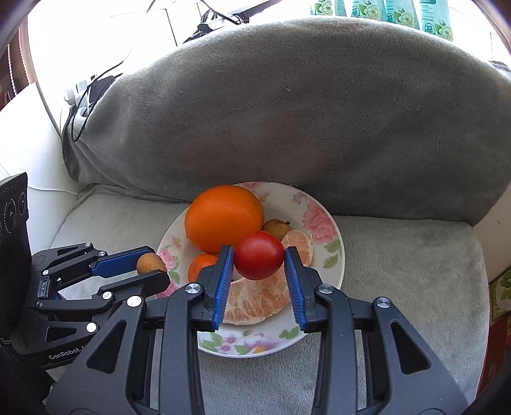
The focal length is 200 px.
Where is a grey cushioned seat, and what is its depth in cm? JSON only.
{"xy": [410, 248], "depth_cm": 15.3}
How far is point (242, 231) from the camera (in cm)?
16.7
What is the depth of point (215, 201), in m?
0.17
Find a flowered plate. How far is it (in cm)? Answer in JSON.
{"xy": [283, 202], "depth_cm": 20.6}
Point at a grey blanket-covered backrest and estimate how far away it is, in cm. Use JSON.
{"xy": [378, 118], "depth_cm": 11.5}
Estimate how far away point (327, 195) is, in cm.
19.4
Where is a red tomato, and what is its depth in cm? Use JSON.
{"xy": [259, 254], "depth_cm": 11.2}
